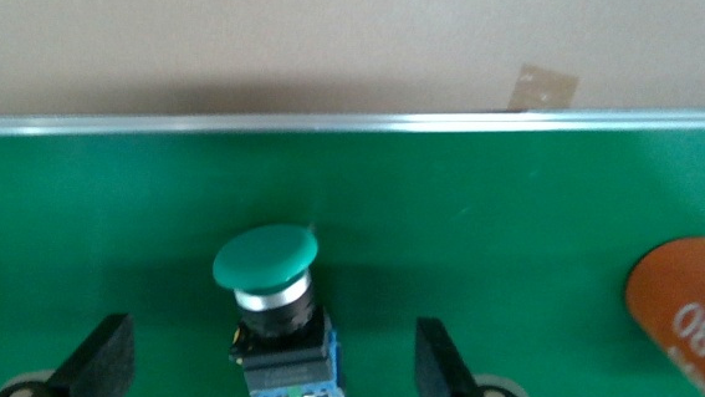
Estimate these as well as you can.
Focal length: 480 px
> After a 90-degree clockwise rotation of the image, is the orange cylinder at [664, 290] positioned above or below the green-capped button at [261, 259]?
below
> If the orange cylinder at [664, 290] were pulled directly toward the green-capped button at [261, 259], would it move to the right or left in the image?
left
